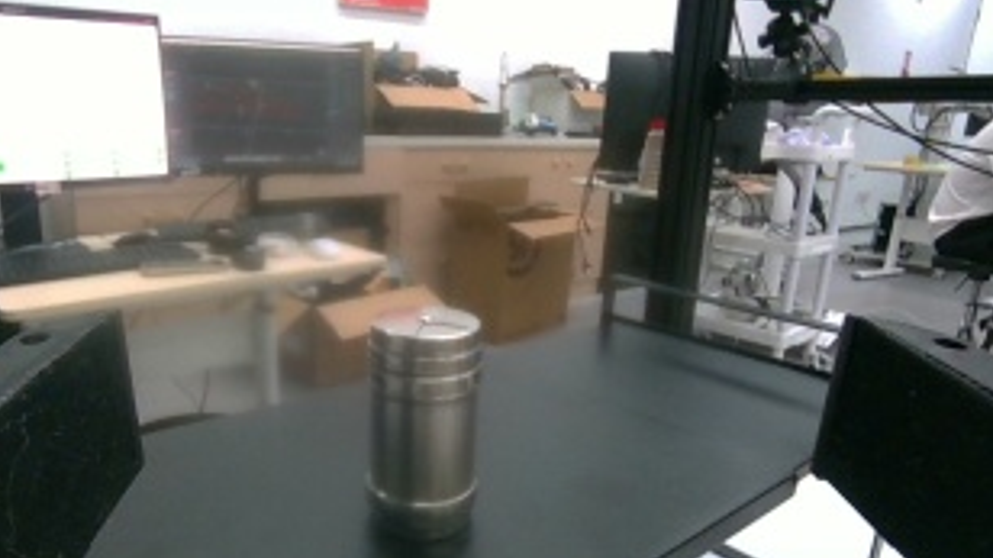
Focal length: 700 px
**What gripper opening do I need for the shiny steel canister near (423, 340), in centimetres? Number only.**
3.7

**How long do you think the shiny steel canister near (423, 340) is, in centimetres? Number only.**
8.2

